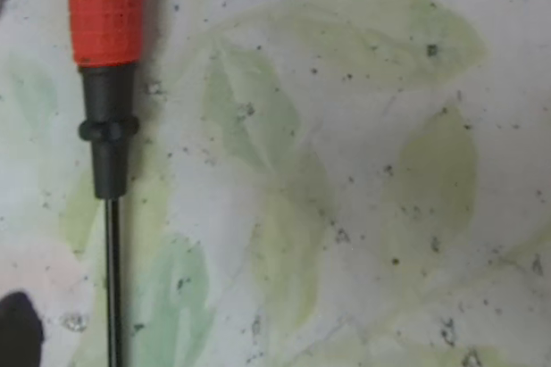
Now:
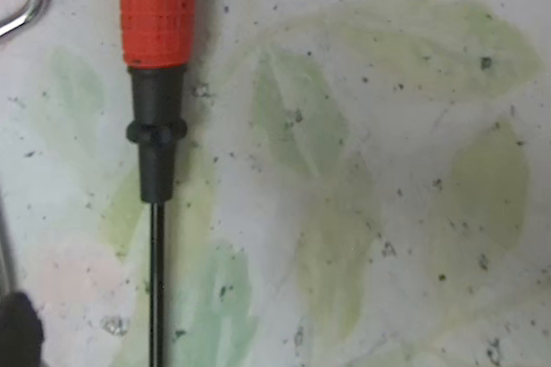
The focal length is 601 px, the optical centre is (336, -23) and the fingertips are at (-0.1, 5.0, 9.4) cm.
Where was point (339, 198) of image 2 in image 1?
[292, 188]
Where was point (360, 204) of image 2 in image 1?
[313, 192]
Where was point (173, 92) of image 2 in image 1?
[124, 89]
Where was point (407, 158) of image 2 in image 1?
[358, 146]
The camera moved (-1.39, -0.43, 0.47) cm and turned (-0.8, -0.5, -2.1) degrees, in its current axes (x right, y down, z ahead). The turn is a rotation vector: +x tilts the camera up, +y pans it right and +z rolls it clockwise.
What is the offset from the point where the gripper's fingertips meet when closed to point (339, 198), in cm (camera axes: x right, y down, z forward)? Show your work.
Match in image 1: (292, 188)
Lens distortion: small
Corrected for the turn = (292, 188) rotated by (0.8, 0.5, 2.1) degrees = (290, 177)
Disparity in x = 290 - 339 = -49 px
Pixels from centre = 290 - 336 = -46 px
Depth = (focal length * move right - pixels from centre * move ahead) / disparity = (601 * (-1.39) - (-46) * 0.47) / (-49) = (-835.39 - (-21.62)) / (-49) = -813.77 / (-49) = 16.6 cm
Right of the camera: about 0.1 cm
Down from the camera: about 5.7 cm
Offset = (right, down, depth) - fingertips = (0.1, 5.7, 16.6) - (-0.1, 5.0, 9.4) = (0.2, 0.7, 7.2) cm
If I closed now, would that point be between the fingertips? no
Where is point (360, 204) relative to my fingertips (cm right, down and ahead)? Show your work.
Match in image 1: (313, 192)
Lens distortion: small
Corrected for the turn = (313, 192) rotated by (0.8, 0.5, 2.1) degrees = (311, 182)
Disparity in x = 311 - 360 = -49 px
Pixels from centre = 311 - 336 = -25 px
Depth = (focal length * move right - pixels from centre * move ahead) / disparity = (601 * (-1.39) - (-25) * 0.47) / (-49) = (-835.39 - (-11.75)) / (-49) = -823.64 / (-49) = 16.8 cm
Right of the camera: about 0.7 cm
Down from the camera: about 5.9 cm
Offset = (right, down, depth) - fingertips = (0.7, 5.9, 16.8) - (-0.1, 5.0, 9.4) = (0.8, 0.9, 7.4) cm
If I closed now, would that point be between the fingertips? no
